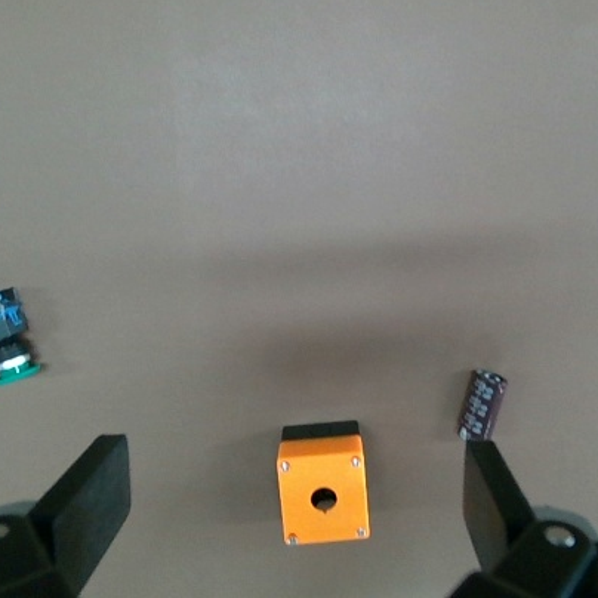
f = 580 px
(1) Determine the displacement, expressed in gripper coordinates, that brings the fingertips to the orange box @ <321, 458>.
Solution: left: 1 mm / down: 151 mm / forward: 292 mm
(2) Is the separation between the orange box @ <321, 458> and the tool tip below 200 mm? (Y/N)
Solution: N
